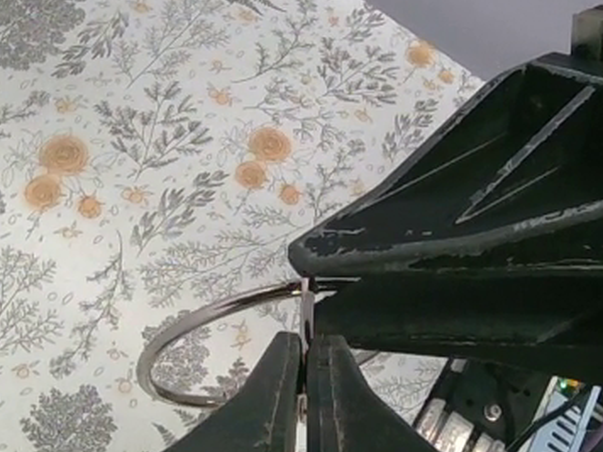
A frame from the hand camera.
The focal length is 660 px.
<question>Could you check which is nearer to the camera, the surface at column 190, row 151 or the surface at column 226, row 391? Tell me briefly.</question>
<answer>It looks like the surface at column 226, row 391 is nearer.</answer>
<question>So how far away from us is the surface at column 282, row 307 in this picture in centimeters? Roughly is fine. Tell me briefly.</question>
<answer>Roughly 54 centimetres from the viewpoint.</answer>
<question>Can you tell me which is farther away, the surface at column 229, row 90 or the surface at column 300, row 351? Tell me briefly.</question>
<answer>The surface at column 229, row 90 lies farther out.</answer>
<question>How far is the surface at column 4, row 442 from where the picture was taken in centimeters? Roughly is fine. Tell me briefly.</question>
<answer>I'd say 44 centimetres.</answer>
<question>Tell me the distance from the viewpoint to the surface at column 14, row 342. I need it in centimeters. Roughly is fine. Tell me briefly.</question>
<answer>48 centimetres.</answer>
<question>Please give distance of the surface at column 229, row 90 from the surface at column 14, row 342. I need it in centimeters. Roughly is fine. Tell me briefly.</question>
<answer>31 centimetres</answer>
